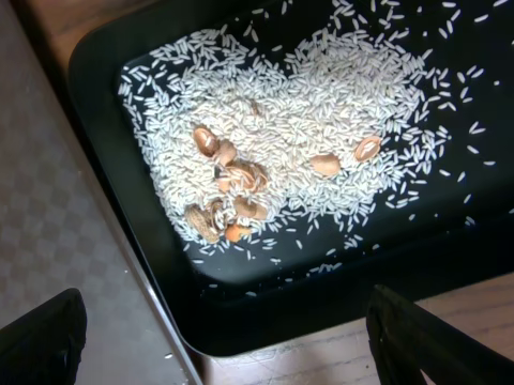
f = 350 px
- the black tray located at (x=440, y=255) horizontal side vs hand: right
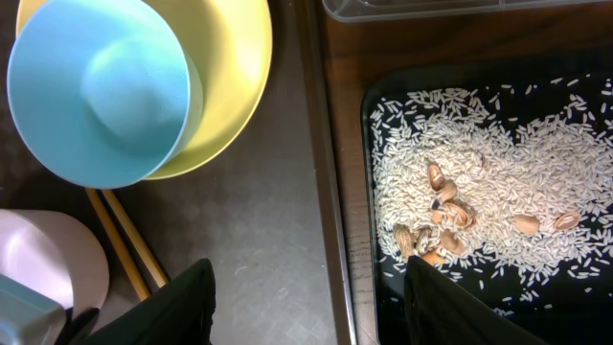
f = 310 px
- the black tray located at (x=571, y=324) horizontal side vs hand: right
